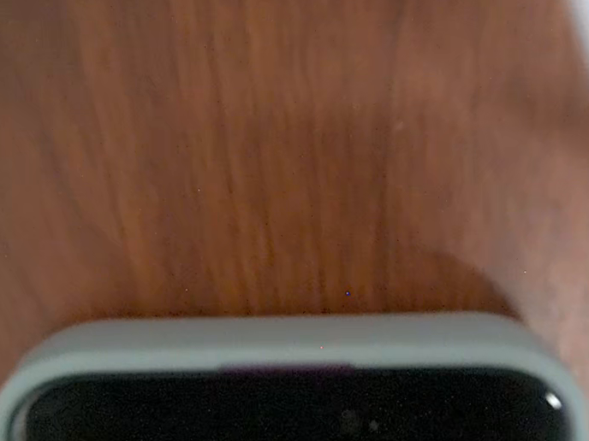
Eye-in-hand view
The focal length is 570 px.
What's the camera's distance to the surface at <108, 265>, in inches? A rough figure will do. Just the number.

3

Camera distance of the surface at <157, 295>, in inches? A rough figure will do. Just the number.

3

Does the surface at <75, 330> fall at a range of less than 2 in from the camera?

No

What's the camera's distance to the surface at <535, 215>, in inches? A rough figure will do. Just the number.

3

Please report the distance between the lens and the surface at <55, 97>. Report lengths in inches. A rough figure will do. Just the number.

3

